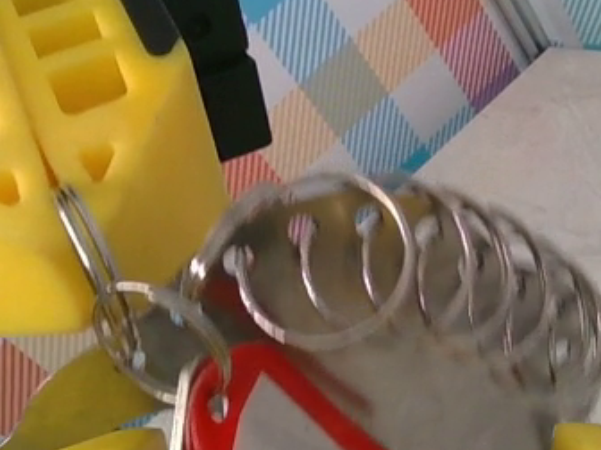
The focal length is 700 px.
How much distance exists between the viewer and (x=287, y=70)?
82.6 cm

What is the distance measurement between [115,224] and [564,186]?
0.63 m

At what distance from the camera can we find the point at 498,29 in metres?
0.91

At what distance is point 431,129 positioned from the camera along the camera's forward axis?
919mm

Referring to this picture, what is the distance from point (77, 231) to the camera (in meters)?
0.09

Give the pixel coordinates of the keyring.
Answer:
(408,275)

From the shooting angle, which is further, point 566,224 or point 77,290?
point 566,224

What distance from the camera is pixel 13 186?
9.4 cm

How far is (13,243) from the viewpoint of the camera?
0.09 meters

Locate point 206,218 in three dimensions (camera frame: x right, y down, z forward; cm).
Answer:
(-1.5, -0.1, 11.2)

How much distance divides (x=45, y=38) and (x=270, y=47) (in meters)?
0.72

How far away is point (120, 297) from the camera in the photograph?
91 mm

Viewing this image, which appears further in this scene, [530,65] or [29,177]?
[530,65]

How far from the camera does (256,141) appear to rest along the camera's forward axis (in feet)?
0.58

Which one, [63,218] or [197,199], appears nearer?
[63,218]

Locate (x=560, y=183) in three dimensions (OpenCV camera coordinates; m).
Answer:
(0.253, -0.041, 0.666)

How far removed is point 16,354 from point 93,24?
2.518ft

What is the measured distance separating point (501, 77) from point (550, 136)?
232mm
